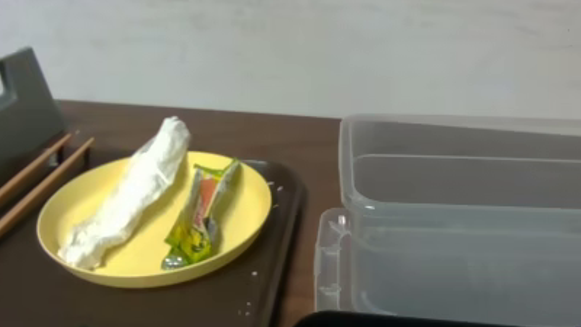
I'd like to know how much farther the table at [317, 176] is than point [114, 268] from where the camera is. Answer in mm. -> 130 mm
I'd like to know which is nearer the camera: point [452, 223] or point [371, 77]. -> point [452, 223]
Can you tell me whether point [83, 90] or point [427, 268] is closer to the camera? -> point [427, 268]
